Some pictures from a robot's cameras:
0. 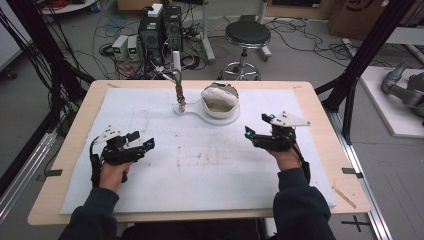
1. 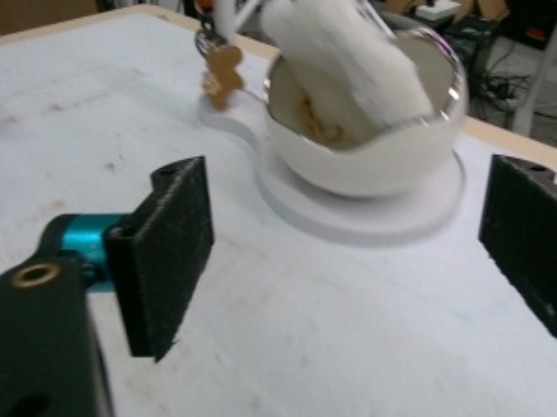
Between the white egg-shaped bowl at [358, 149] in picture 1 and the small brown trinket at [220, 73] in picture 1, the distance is 7.3 inches.
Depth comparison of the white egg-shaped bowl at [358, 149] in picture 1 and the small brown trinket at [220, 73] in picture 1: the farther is the small brown trinket.
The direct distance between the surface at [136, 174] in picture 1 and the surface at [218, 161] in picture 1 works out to 2.5 inches.
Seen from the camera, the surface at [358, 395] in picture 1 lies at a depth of 7.8 inches.
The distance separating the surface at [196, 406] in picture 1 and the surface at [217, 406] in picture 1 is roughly 0.4 inches.
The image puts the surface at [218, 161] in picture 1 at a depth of 13.5 inches.
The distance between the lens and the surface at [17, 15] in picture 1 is 63.5 inches.
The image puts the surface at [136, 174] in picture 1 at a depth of 12.9 inches.
